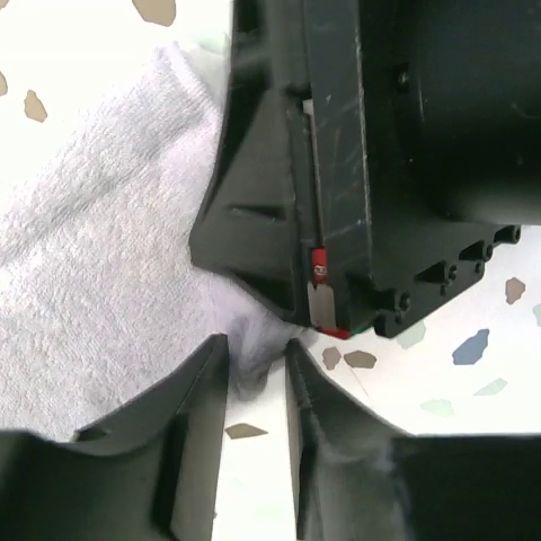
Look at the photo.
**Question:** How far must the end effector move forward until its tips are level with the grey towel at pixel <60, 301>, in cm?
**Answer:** 3.5 cm

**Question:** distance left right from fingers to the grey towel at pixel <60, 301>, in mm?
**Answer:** Left by 84 mm

